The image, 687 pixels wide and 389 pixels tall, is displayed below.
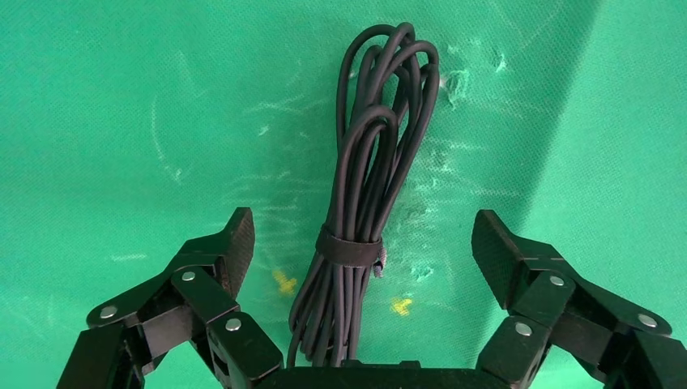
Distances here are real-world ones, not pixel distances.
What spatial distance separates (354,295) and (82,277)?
14.5cm

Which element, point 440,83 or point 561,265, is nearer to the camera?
point 561,265

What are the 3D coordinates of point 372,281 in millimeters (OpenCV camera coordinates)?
(15, 44, 185)

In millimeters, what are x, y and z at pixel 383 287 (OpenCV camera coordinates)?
(21, 47, 186)

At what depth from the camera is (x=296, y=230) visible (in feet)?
0.58

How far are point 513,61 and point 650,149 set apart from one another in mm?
80

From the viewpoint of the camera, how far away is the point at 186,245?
0.409 ft

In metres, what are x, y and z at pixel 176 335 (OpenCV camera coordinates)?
(-0.051, 0.041, 0.105)

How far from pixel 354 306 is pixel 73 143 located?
0.15 m

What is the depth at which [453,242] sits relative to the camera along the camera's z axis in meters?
0.18

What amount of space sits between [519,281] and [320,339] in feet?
0.33

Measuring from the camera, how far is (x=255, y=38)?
5.98 inches

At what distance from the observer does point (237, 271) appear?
0.13m

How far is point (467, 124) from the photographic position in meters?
0.16

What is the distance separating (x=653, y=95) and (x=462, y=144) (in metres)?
0.09

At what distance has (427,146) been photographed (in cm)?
16.5

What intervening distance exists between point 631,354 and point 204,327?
10.7cm

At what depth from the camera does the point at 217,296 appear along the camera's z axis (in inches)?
3.80

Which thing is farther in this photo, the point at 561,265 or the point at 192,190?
the point at 192,190

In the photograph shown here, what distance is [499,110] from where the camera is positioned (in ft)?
0.52
